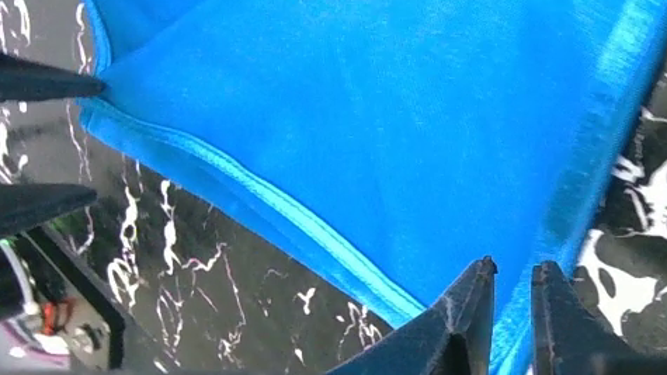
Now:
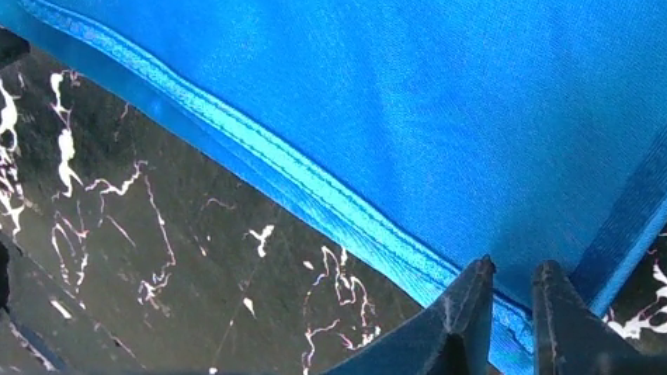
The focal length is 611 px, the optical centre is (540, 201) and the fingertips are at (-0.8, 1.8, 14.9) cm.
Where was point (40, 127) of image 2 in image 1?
[152, 221]
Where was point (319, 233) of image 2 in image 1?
[345, 294]
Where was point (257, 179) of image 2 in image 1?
[299, 253]
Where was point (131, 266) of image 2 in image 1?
[213, 327]
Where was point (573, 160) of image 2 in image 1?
[503, 220]
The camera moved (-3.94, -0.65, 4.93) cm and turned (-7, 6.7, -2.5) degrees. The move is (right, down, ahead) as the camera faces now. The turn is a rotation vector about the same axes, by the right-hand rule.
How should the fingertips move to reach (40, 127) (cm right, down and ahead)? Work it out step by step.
Match in image 1: (152, 221)
Lens distortion: small
Without the rotation = (152, 221) rotated by (7, -6.7, 2.5) degrees = (42, 124)
Disparity in y = 124 − 127 = -3 px, too small to triangulate
Depth ≈ 23.7 cm
Right of the camera ≈ -19.7 cm
Down from the camera ≈ -2.9 cm
From the fingertips = (right, down, depth) − fingertips = (-19.7, -2.9, 23.7) − (-0.8, 1.8, 14.9) = (-18.9, -4.7, 8.8) cm
Between the fingers? no
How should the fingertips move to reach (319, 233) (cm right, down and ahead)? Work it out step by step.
Match in image 1: (345, 294)
Lens distortion: small
Without the rotation = (345, 294) rotated by (7, -6.7, 2.5) degrees = (263, 211)
Disparity in x = 263 − 319 = -56 px
Pixels from centre = 263 − 540 = -277 px
Depth = (focal length × move right − pixels from centre × move ahead) / disparity = (611 × (-3.94) − (-277) × 4.93) / (-56) = (-2407.34 − (-1365.61)) / (-56) = -1041.73 / (-56) = 18.6 cm
Right of the camera = (x − centre x) × depth / focal length = (319 − 540) × 18.6 / 611 = -6.7 cm
Down from the camera = (y − centre y) × depth / focal length = (233 − 201) × 18.6 / 611 = 1.0 cm
From the fingertips = (right, down, depth) − fingertips = (-6.7, 1.0, 18.6) − (-0.8, 1.8, 14.9) = (-5.9, -0.8, 3.7) cm
Between the fingers? no
